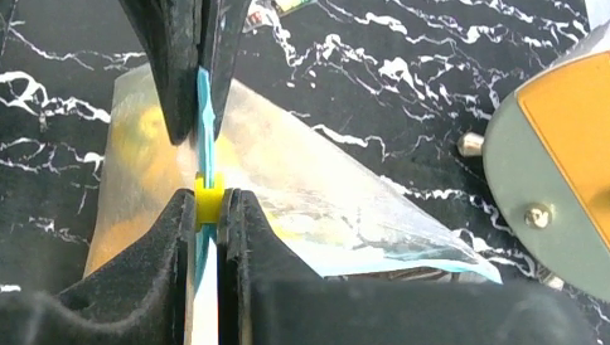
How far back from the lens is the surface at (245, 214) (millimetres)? 117 mm
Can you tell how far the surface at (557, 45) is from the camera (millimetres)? 721 mm
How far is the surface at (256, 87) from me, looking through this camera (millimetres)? 459 mm
